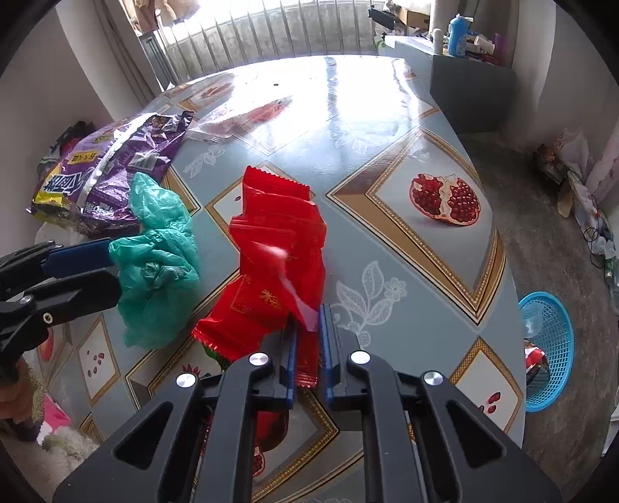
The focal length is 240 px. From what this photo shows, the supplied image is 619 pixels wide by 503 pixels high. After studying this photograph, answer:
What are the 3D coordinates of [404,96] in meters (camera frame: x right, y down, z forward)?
(0.119, -0.194, 0.226)

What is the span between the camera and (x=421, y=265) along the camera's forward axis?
0.436 feet

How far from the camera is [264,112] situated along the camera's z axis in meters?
0.248

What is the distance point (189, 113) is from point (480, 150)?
1126 millimetres

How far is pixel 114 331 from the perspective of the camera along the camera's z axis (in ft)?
0.480

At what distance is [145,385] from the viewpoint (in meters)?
0.123

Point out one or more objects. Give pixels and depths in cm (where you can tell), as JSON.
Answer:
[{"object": "green bag", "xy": [154, 263], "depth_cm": 11.4}, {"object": "red foil wrapper", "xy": [278, 263], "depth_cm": 10.8}, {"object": "blue mesh basket", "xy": [549, 348]}]

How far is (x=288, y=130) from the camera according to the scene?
218 millimetres

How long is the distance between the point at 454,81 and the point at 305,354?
1.037m

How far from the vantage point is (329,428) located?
100 mm

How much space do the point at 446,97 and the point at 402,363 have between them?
1.012 meters

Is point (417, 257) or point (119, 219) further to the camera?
point (119, 219)

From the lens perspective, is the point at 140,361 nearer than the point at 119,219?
Yes

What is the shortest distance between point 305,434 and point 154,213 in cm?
16.0

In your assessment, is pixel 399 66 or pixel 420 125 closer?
pixel 420 125

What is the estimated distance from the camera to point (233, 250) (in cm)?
16.1

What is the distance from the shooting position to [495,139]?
2.682 feet

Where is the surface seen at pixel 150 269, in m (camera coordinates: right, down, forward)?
(-0.087, 0.008, 0.111)
